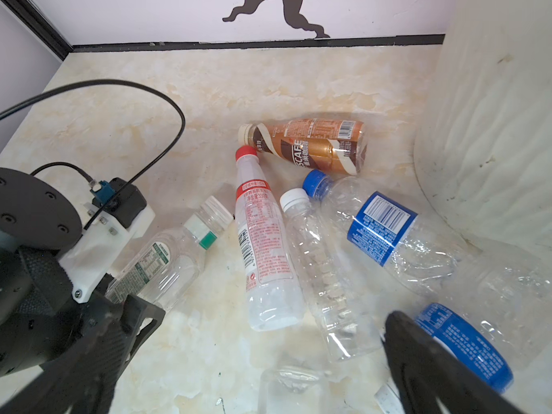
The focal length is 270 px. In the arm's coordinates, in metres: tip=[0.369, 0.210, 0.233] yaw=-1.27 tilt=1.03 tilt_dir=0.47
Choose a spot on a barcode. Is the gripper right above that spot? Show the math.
Barcode: at (385, 213)
Spot straight below the gripper: (307, 341)
Gap right in the picture ≈ 0.089 m
Gap up in the picture ≈ 0.095 m
Picture right, in the arm's axes = (cos(yaw), sin(yaw)) = (cos(-1.27), sin(-1.27)) = (0.296, -0.955)
Picture up, in the arm's axes = (-sin(yaw), cos(yaw)) = (0.955, 0.296)
Move = gap right × picture right + gap up × picture up = 0.089 × (0.296, -0.955) + 0.095 × (0.955, 0.296) = (0.117, -0.057) m
Target = tip + move = (0.369, 0.210) + (0.117, -0.057) = (0.486, 0.153) m
Distance to move = √(0.117² + (-0.057)²) = 0.130 m
Lined up (within 0.02 m)? 0.130 ≥ 0.02, so no
